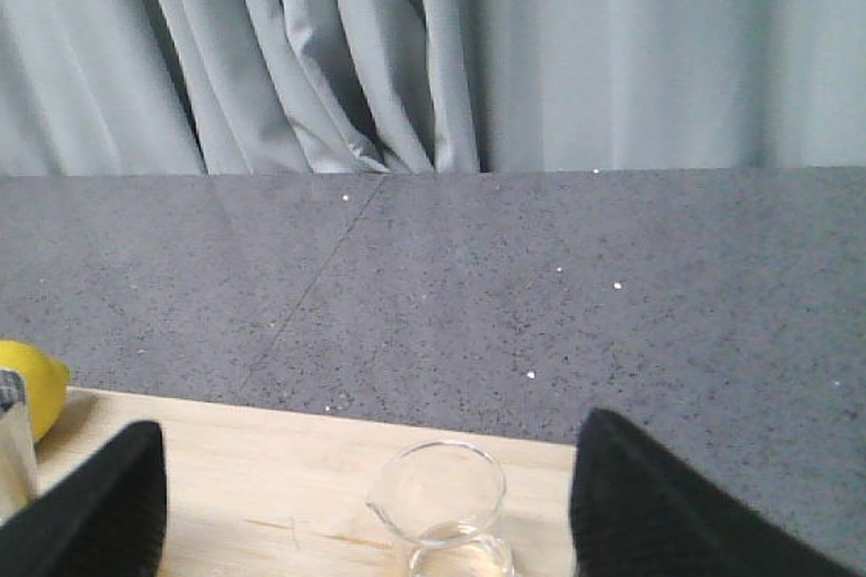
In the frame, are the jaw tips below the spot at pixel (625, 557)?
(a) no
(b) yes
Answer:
(a)
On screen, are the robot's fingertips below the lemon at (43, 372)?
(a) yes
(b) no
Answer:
(a)
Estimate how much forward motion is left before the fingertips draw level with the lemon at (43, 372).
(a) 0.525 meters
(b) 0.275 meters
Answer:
(b)
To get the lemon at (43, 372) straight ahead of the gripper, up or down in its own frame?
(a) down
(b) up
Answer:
(a)
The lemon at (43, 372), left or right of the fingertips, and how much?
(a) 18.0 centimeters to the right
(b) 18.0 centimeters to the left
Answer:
(b)
